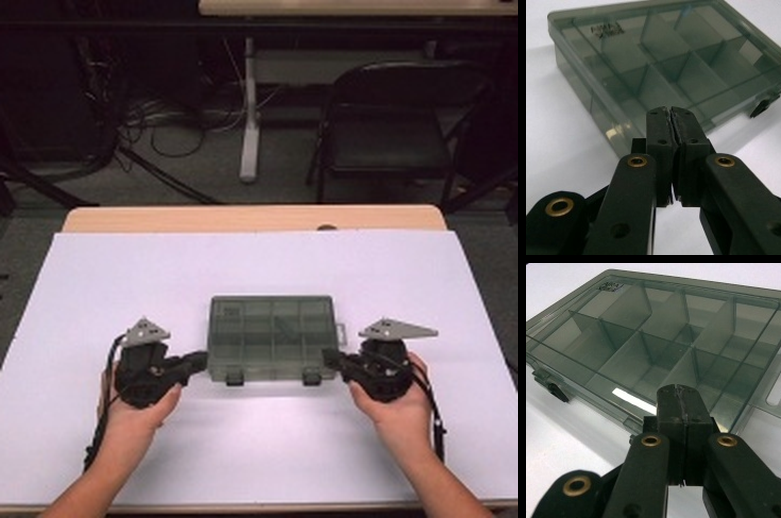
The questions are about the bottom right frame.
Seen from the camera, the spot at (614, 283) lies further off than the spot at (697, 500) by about 11.2 cm.
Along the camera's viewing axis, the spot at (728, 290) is 18.0 cm out.
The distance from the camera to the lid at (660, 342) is 17.2 cm.
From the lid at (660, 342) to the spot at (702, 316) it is 6.9 cm.
